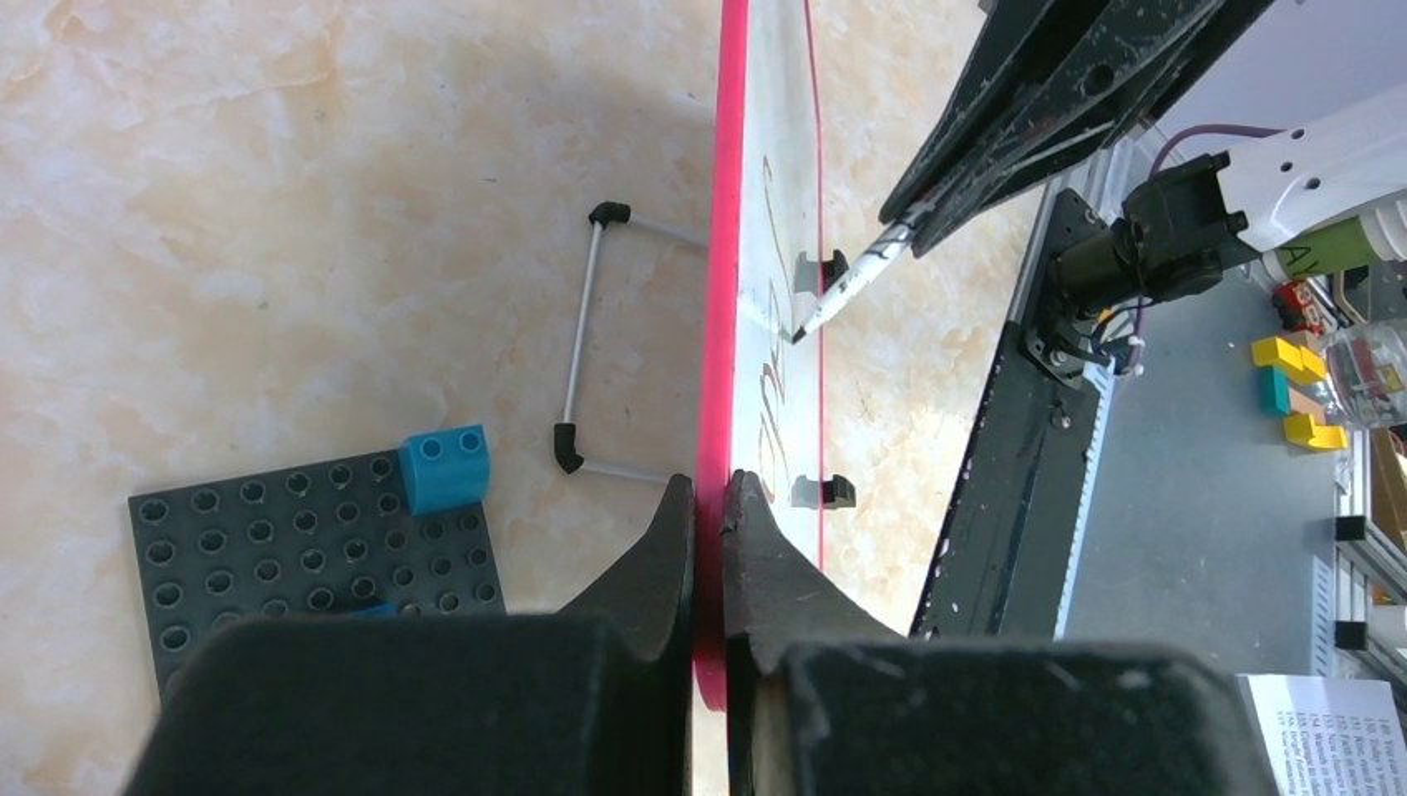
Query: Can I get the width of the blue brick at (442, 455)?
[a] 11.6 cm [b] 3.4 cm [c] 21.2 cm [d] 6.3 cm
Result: b
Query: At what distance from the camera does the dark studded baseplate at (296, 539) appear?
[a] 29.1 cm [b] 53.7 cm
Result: a
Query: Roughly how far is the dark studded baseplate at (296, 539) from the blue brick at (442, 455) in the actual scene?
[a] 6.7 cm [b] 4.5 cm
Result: a
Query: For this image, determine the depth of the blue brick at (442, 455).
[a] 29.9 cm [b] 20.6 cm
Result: a
